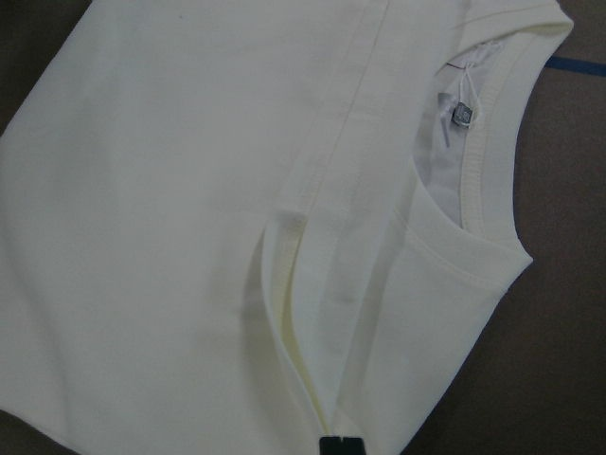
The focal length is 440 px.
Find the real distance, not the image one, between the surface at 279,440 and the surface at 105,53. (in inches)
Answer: 11.8 inches
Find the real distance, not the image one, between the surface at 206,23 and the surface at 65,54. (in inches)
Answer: 4.5 inches
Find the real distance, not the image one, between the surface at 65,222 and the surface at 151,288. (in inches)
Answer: 3.1 inches
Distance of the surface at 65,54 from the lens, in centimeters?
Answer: 34.1 centimeters
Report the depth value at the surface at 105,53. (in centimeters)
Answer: 33.4 centimeters
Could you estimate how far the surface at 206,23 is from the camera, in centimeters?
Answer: 33.1 centimeters
